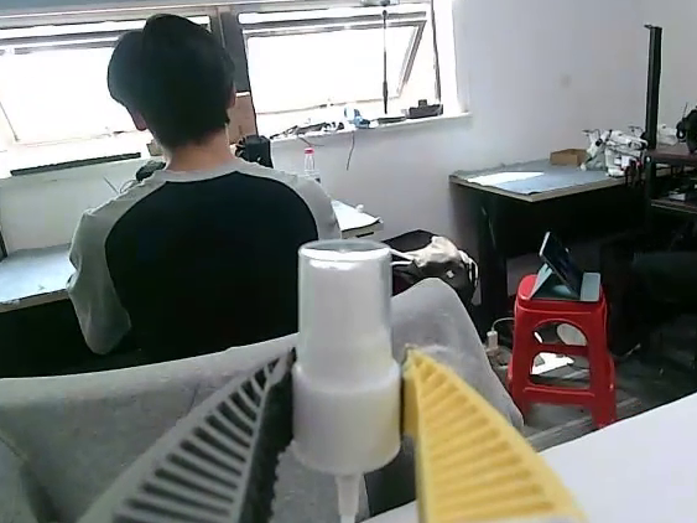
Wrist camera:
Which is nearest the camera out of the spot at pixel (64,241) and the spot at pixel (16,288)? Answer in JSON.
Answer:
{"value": "spot at pixel (16,288)"}
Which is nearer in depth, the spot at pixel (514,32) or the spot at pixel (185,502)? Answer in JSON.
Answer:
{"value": "spot at pixel (185,502)"}
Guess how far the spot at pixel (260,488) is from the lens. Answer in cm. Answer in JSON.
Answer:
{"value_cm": 9}
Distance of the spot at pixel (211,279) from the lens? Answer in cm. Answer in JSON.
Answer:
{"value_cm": 88}
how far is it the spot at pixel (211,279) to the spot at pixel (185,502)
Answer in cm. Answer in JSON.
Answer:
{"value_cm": 82}
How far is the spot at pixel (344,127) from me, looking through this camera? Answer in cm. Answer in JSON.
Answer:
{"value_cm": 233}
